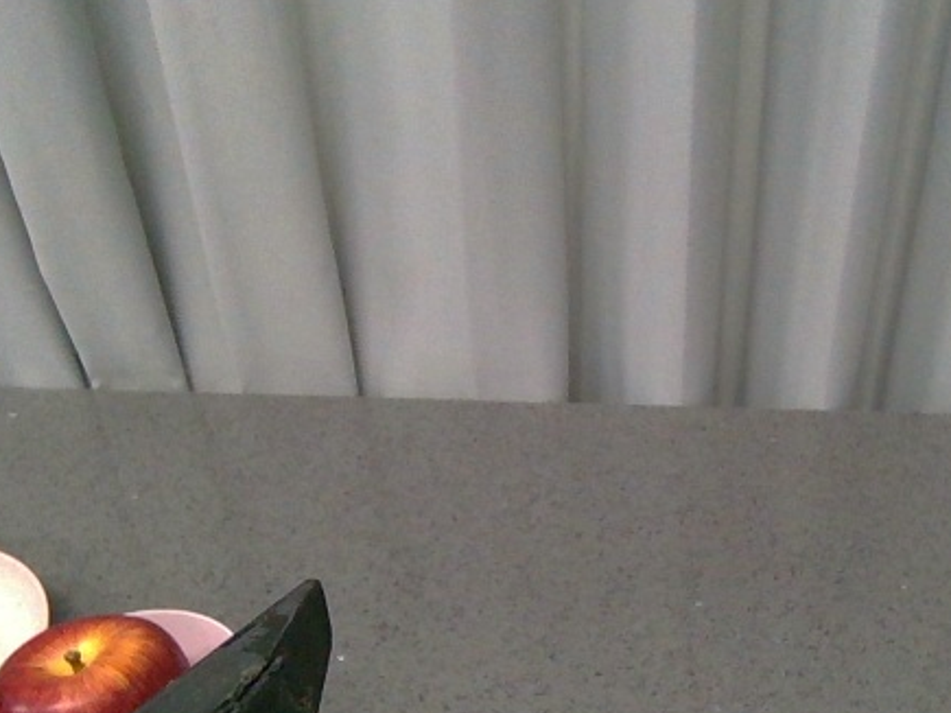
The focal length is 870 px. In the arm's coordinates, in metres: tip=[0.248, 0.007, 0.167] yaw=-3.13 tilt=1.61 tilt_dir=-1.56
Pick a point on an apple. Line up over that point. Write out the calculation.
Apple: pixel (81, 674)
Going straight down, the gripper lands: below the image
Offset right in the image ≈ -0.223 m
Offset up in the image ≈ 0.182 m
Image right, in the arm's axes = (cos(yaw), sin(yaw)) = (cos(-3.13), sin(-3.13)) = (-1.000, -0.012)
Image up, in the arm's axes = (-sin(yaw), cos(yaw)) = (0.012, -1.000)
Move = offset right × image right + offset up × image up = -0.223 × (-1.000, -0.012) + 0.182 × (0.012, -1.000) = (0.225, -0.179) m
New position = tip + move = (0.248, 0.007) + (0.225, -0.179) = (0.473, -0.172) m
Length of the move = √(0.225² + (-0.179)²) = 0.288 m
Lined up before the move (within 0.02 m)? 0.288 ≥ 0.02, so no
